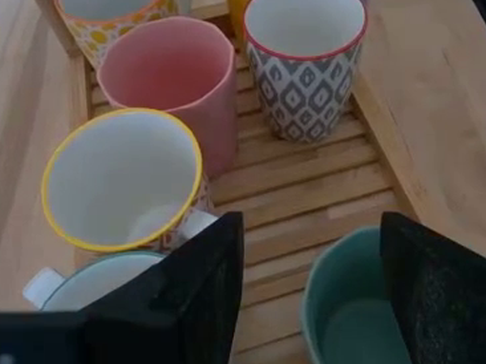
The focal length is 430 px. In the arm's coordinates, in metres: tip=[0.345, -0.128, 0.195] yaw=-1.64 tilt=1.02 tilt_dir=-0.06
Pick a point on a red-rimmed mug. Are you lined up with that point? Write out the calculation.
Red-rimmed mug: pixel (306, 12)
Spot straight below the gripper: (310, 346)
Gap right in the image ≈ 0.007 m
Gap up in the image ≈ 0.224 m
Image right, in the arm's axes = (cos(yaw), sin(yaw)) = (cos(-1.64), sin(-1.64)) = (-0.069, -0.998)
Image up, in the arm's axes = (-sin(yaw), cos(yaw)) = (0.998, -0.069)
Move = gap right × image right + gap up × image up = 0.007 × (-0.069, -0.998) + 0.224 × (0.998, -0.069) = (0.223, -0.022) m
Target = tip + move = (0.345, -0.128) + (0.223, -0.022) = (0.568, -0.150) m
Length of the move = √(0.223² + (-0.022)²) = 0.224 m
Lined up (within 0.02 m)? 0.224 ≥ 0.02, so no
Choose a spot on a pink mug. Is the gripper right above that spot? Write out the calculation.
Pink mug: pixel (166, 71)
Spot straight below the gripper: (310, 346)
Gap right in the image ≈ -0.101 m
Gap up in the image ≈ 0.207 m
Image right, in the arm's axes = (cos(yaw), sin(yaw)) = (cos(-1.64), sin(-1.64)) = (-0.069, -0.998)
Image up, in the arm's axes = (-sin(yaw), cos(yaw)) = (0.998, -0.069)
Move = gap right × image right + gap up × image up = -0.101 × (-0.069, -0.998) + 0.207 × (0.998, -0.069) = (0.214, 0.087) m
Target = tip + move = (0.345, -0.128) + (0.214, 0.087) = (0.559, -0.041) m
Length of the move = √(0.214² + 0.087²) = 0.231 m
Lined up (within 0.02 m)? 0.231 ≥ 0.02, so no
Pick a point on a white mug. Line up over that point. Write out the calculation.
White mug: pixel (125, 189)
Spot straight below the gripper: (310, 346)
Gap right in the image ≈ -0.117 m
Gap up in the image ≈ 0.109 m
Image right, in the arm's axes = (cos(yaw), sin(yaw)) = (cos(-1.64), sin(-1.64)) = (-0.069, -0.998)
Image up, in the arm's axes = (-sin(yaw), cos(yaw)) = (0.998, -0.069)
Move = gap right × image right + gap up × image up = -0.117 × (-0.069, -0.998) + 0.109 × (0.998, -0.069) = (0.117, 0.109) m
Target = tip + move = (0.345, -0.128) + (0.117, 0.109) = (0.462, -0.019) m
Length of the move = √(0.117² + 0.109²) = 0.160 m
Lined up before the move (within 0.02 m)? 0.160 ≥ 0.02, so no
